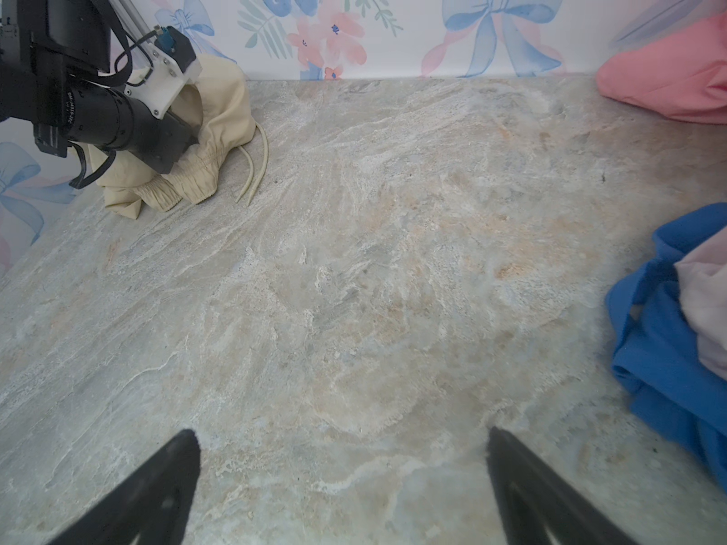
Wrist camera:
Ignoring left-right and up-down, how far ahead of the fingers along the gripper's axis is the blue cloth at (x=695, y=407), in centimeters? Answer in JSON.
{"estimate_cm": 6.6}
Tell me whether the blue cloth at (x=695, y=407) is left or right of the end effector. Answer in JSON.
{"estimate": "right"}
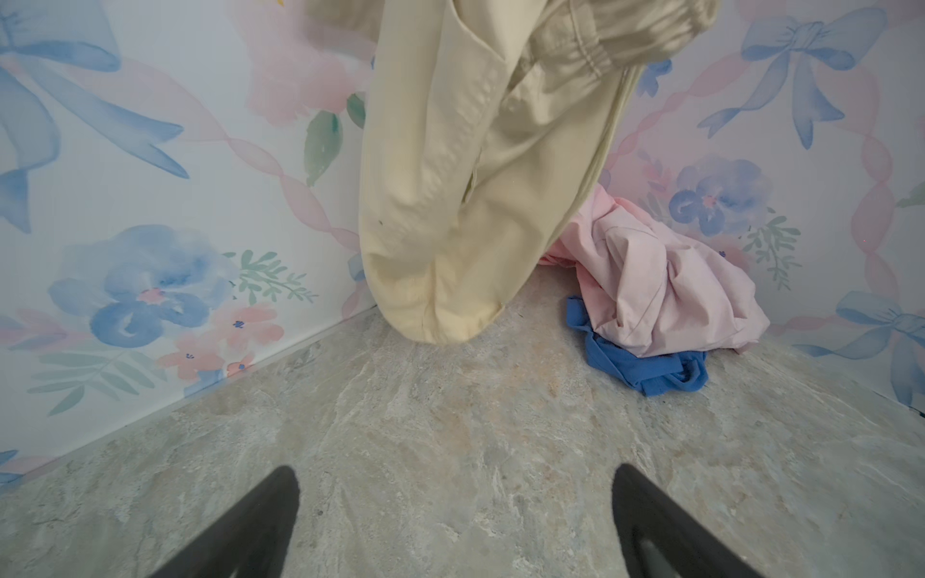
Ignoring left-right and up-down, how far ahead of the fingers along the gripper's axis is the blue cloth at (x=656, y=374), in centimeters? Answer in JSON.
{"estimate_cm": 27.9}
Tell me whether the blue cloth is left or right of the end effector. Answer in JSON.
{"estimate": "right"}
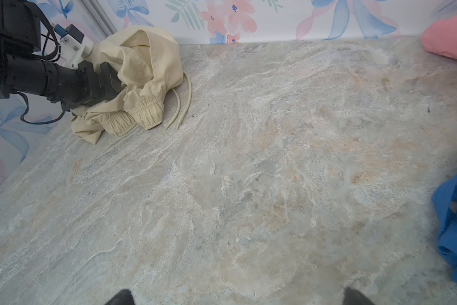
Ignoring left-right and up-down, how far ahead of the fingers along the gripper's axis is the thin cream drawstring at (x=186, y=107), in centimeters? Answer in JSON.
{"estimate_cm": 41.6}
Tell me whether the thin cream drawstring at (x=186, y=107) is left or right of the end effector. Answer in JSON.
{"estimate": "left"}
